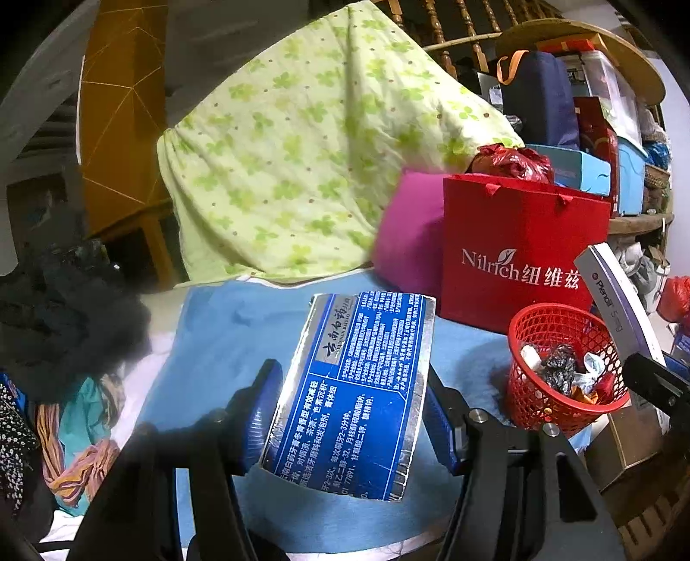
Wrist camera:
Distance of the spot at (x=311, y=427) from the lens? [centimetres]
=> 8.9 cm
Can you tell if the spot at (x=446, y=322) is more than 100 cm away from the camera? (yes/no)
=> No
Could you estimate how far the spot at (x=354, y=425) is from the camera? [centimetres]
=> 8.8 cm
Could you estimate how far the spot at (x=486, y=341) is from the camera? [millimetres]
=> 502 mm
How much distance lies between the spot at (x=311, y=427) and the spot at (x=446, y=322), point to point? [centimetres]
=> 56.7 cm
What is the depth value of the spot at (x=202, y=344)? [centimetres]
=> 66.5 cm
